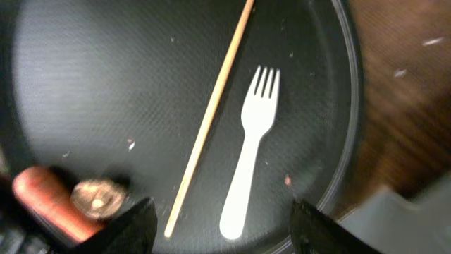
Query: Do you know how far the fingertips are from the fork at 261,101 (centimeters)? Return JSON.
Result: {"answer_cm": 11.7}
